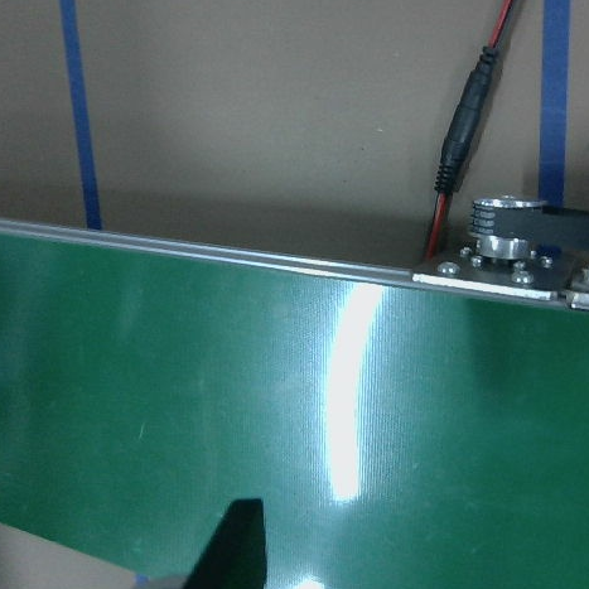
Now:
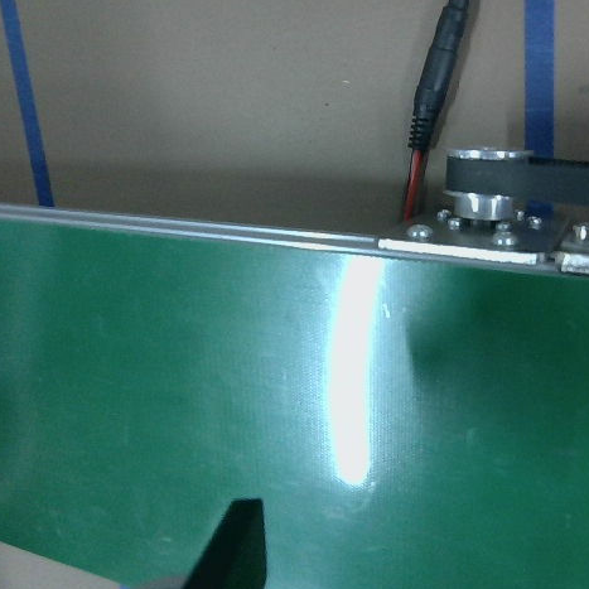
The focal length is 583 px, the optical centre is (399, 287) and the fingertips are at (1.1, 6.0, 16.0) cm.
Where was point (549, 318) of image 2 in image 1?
[557, 346]
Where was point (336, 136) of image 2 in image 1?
[368, 177]
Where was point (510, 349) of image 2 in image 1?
[520, 372]
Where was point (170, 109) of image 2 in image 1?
[214, 146]
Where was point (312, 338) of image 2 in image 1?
[326, 355]
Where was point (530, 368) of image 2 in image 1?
[536, 389]
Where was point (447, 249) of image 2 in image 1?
[472, 284]
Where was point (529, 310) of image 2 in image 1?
[540, 339]
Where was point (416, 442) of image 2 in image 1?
[417, 448]
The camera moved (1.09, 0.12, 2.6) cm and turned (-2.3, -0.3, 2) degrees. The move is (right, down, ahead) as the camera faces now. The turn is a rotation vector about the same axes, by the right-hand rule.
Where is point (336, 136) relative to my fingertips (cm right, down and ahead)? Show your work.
Match in image 1: (368, 177)
Lens distortion: small
Without the rotation = (368, 177) rotated by (2.3, 0.3, -2) degrees = (367, 154)
Shift in x = 367 - 336 = 31 px
Pixels from centre = 367 - 399 = -32 px
Depth = (focal length × move right - pixels from centre × move ahead) / shift = (583 × 1.09 - (-32) × 2.6) / 31 = (635.47 - (-83.2)) / 31 = 718.67 / 31 = 23.2 cm
Right of the camera = (x - centre x) × depth / focal length = (336 - 399) × 23.2 / 583 = -2.5 cm
Down from the camera = (y - centre y) × depth / focal length = (136 - 287) × 23.2 / 583 = -6.0 cm
From the fingertips = (right, down, depth) - fingertips = (-2.5, -6.0, 23.2) - (1.1, 6.0, 16.0) = (-3.6, -12.0, 7.2) cm
Between the fingers? no
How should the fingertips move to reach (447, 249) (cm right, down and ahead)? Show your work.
Match in image 1: (472, 284)
Lens distortion: small
Without the rotation = (472, 284) rotated by (2.3, 0.3, -2) degrees = (475, 258)
Shift in x = 475 - 447 = 28 px
Pixels from centre = 475 - 399 = 76 px
Depth = (focal length × move right - pixels from centre × move ahead) / shift = (583 × 1.09 - 76 × 2.6) / 28 = (635.47 - 197.6) / 28 = 437.87 / 28 = 15.6 cm
Right of the camera = (x - centre x) × depth / focal length = (447 - 399) × 15.6 / 583 = 1.3 cm
Down from the camera = (y - centre y) × depth / focal length = (249 - 287) × 15.6 / 583 = -1.0 cm
From the fingertips = (right, down, depth) - fingertips = (1.3, -1.0, 15.6) - (1.1, 6.0, 16.0) = (0.2, -7.0, -0.4) cm
Between the fingers? no
